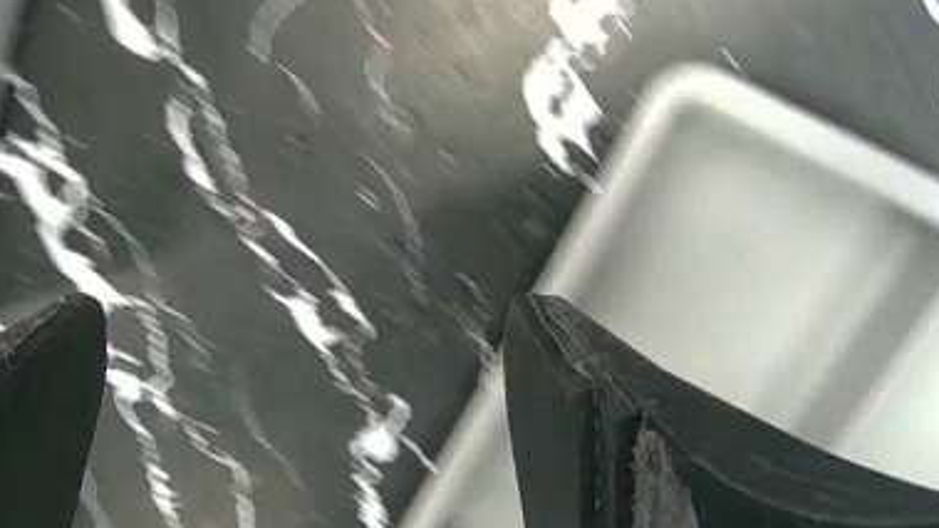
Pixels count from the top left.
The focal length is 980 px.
The grey divided tray at column 818, row 281 right of the gripper? Answer yes or no. Yes
Does the TCP fall short of the grey divided tray at column 818, row 281 after 4 inches along its heading? Answer yes or no. No
